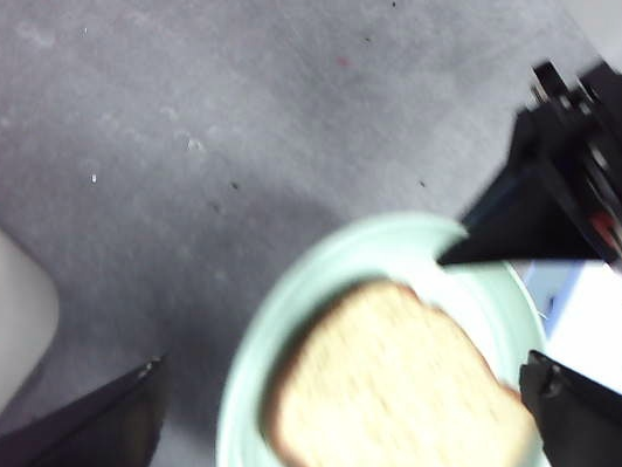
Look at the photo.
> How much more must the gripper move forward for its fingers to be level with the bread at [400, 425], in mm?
The bread at [400, 425] is 70mm ahead.
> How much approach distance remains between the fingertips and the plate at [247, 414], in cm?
Estimated 6.2cm.
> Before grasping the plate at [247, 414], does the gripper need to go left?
yes
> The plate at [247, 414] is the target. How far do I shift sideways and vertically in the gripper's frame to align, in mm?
The gripper should go 40mm left and 59mm down.
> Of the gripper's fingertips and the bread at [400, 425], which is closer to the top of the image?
The gripper's fingertips are closer to the top edge than the bread at [400, 425].
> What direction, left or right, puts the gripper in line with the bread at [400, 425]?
Easy: right.
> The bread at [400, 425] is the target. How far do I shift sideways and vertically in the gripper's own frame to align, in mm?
It's 22mm right and 70mm down.
